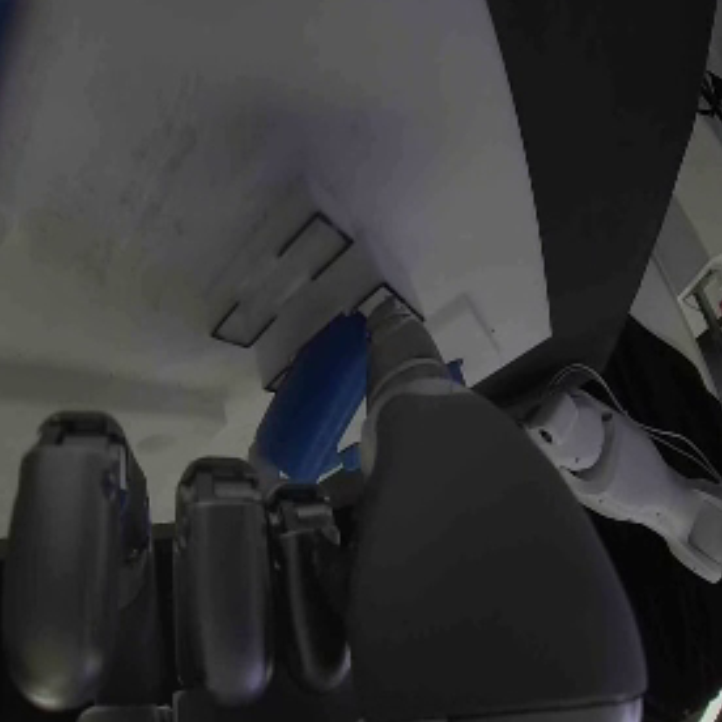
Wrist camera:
Measured from the camera, the task board at pixel x=179, y=158 is eight centimetres away.
Between the spot at pixel x=508, y=338 and the spot at pixel x=466, y=249, the one more in the foreground is the spot at pixel x=466, y=249.
Depth-wise, of the spot at pixel x=516, y=142 and the spot at pixel x=64, y=273, the nearer is the spot at pixel x=64, y=273.
